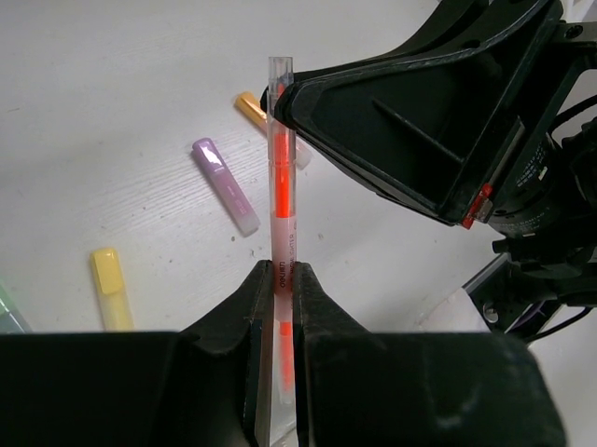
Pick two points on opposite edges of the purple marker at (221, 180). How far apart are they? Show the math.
Actual span ≈ 12.1 cm
Endpoints: (197, 140), (252, 232)
Span in the image = √((252 - 197)² + (232 - 140)²) = 107 px
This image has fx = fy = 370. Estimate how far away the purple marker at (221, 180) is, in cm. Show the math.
Depth = focal length · actual span / span in the image = 370 · 12.1 / 107 = 41.8 cm
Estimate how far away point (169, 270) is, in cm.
37.5
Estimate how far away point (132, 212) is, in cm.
37.6
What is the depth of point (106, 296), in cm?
33.9
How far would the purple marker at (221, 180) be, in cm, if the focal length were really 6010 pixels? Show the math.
Depth = focal length · actual span / span in the image = 6010 · 12.1 / 107 = 679.6 cm
